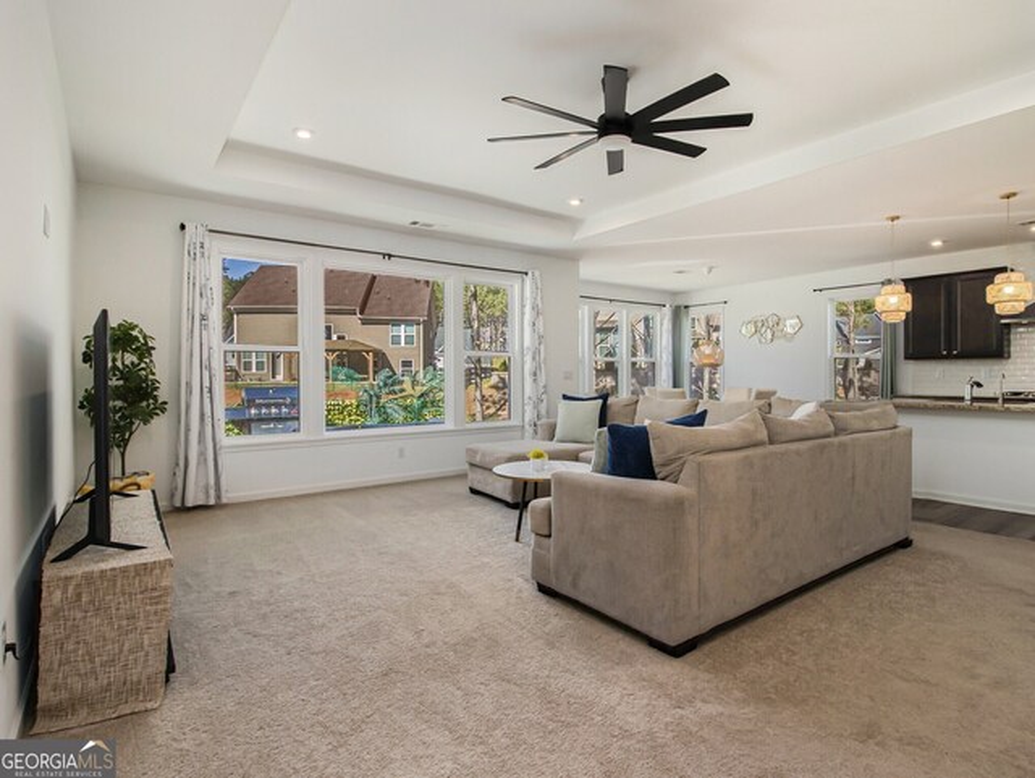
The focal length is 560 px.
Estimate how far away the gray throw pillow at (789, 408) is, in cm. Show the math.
Opposite edges: (770, 403), (808, 409)
Real span ≈ 31.4 cm
Span in the image = √((808 − 770)² + (409 − 403)²) = 38 px
Depth = focal length × real span ÷ span in the image = 560 × 31.4 ÷ 38 = 462.7 cm
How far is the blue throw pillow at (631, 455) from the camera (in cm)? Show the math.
Opposite edges: (632, 424), (632, 478)
Real span ≈ 25.2 cm
Span in the image = 478 − 424 = 54 px
Depth = focal length × real span ÷ span in the image = 560 × 25.2 ÷ 54 = 261.3 cm
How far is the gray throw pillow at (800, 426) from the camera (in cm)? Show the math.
Opposite edges: (767, 430), (831, 421)
Real span ≈ 35.4 cm
Span in the image = √((831 − 767)² + (430 − 421)²) = 65 px
Depth = focal length × real span ÷ span in the image = 560 × 35.4 ÷ 65 = 305.0 cm
